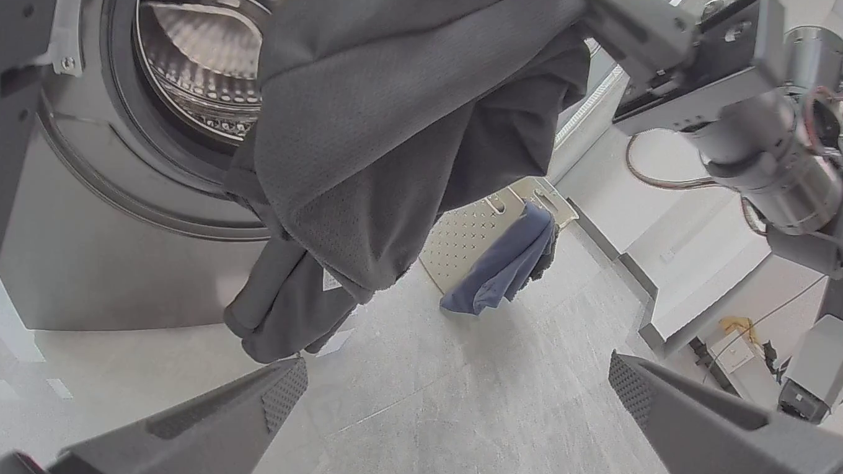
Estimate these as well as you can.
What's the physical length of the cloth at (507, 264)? Somewhere around 31.7 cm.
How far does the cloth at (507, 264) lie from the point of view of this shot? About 73.6 cm.
